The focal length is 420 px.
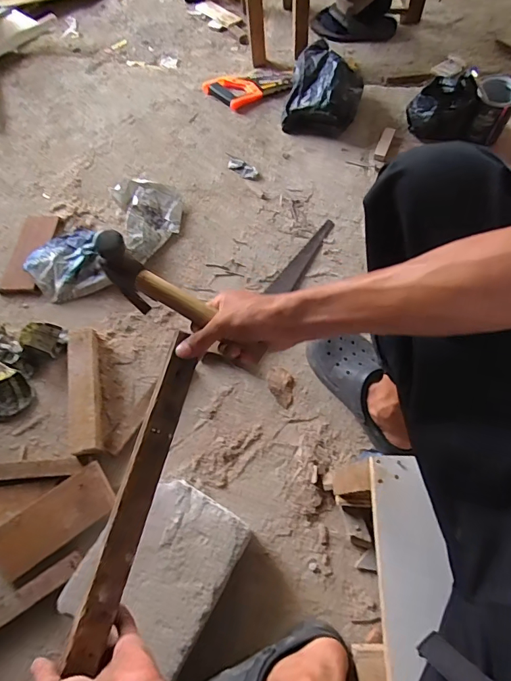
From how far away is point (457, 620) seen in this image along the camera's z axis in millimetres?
395

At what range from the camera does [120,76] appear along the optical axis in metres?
1.179

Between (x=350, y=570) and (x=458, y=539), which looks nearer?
(x=458, y=539)

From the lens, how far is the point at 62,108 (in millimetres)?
1155

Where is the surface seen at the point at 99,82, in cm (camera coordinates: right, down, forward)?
(-44.0, -73.1, 117.9)

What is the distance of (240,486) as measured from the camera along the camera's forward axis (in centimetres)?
75.5

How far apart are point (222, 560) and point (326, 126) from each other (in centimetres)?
96.9

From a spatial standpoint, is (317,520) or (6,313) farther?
(6,313)

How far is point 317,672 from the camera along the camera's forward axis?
0.555 m

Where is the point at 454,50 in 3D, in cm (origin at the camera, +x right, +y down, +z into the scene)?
(61.3, -89.0, 124.0)

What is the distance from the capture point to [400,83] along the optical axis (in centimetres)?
117.6

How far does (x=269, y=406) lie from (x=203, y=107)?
0.826m

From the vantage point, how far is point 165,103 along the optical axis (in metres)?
1.131

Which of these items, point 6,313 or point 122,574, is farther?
point 6,313

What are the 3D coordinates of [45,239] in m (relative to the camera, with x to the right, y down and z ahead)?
(-0.479, -0.233, 0.974)

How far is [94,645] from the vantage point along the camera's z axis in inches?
15.95

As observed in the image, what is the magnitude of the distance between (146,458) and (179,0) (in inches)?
60.46

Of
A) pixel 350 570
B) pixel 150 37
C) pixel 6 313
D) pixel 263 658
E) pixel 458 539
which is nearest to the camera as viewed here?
pixel 458 539

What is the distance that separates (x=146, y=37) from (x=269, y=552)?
1.466 meters

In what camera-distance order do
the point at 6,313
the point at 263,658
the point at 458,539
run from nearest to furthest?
the point at 458,539 < the point at 263,658 < the point at 6,313

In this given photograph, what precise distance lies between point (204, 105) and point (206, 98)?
0.92 inches

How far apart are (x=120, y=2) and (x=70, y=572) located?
1645 millimetres

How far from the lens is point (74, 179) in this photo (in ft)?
3.424
